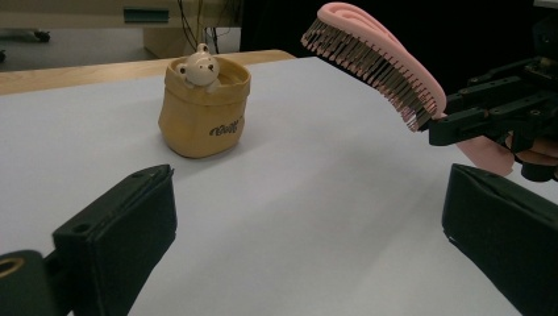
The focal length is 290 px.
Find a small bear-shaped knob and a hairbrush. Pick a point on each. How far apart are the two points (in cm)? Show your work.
Small bear-shaped knob: pixel (198, 70), depth ≈ 22.0 cm
Hairbrush: pixel (348, 37), depth ≈ 19.0 cm
Gap across the image ≈ 11.0 cm
Depth gap = 22.0 − 19.0 = 3.0 cm
Distance = √(gap across the image² + depth gap²) = √(11.0² + 3.0²) = 11.4 cm
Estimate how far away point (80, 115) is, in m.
0.292
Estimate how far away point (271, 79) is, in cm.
48.7
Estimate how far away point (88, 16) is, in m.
1.193
